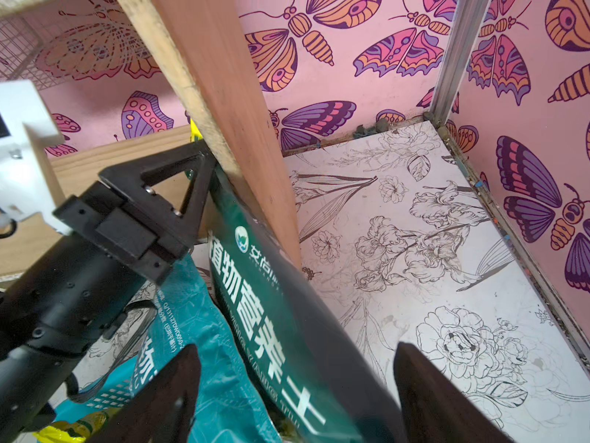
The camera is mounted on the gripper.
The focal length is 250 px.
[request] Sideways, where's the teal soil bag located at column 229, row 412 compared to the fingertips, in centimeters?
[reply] 5.0 cm to the left
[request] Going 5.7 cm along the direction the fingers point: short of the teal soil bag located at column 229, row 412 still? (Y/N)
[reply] N
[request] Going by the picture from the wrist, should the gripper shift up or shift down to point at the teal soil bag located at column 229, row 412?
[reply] down
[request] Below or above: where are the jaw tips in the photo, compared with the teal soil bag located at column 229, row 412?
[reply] above
